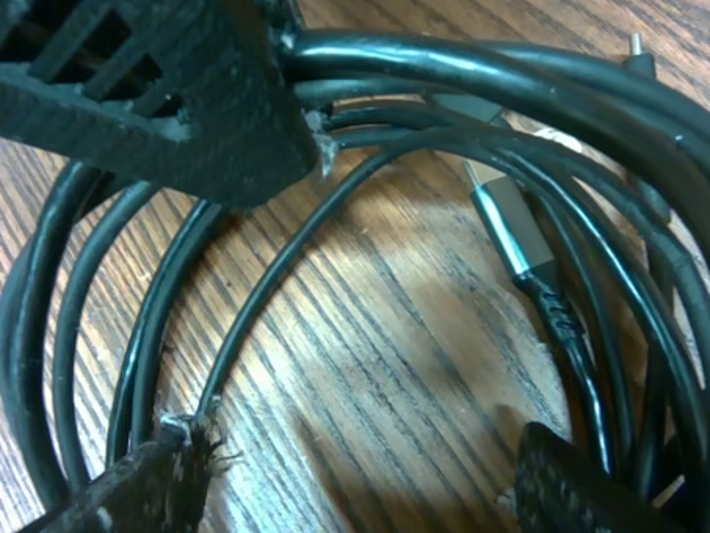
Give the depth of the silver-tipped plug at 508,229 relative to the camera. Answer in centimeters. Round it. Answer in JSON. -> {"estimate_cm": 11}
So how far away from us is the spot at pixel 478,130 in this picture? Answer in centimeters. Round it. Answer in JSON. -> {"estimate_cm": 10}
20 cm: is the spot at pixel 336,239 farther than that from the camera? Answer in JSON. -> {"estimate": false}
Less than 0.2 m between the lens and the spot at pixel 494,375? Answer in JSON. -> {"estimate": true}
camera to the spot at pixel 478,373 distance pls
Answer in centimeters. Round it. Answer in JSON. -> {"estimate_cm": 11}
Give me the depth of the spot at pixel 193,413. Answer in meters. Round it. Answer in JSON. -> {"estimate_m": 0.12}
